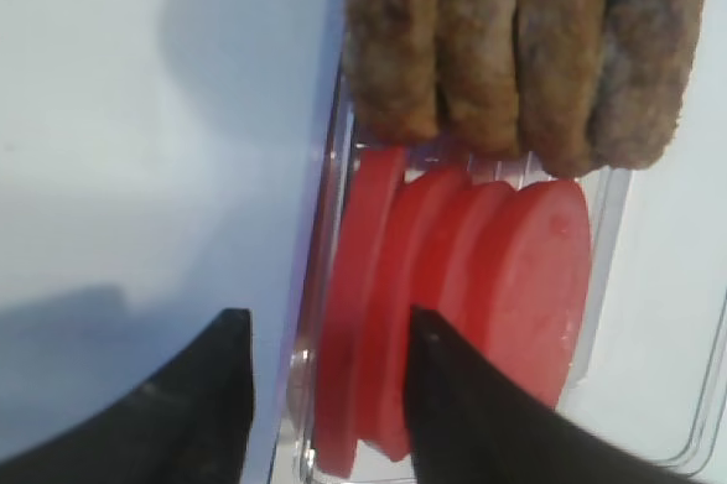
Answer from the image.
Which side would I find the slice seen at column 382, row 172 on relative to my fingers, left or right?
right
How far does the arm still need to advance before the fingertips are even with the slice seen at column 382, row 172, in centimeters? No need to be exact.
3
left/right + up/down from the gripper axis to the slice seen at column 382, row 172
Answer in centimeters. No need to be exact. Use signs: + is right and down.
[1, -4]
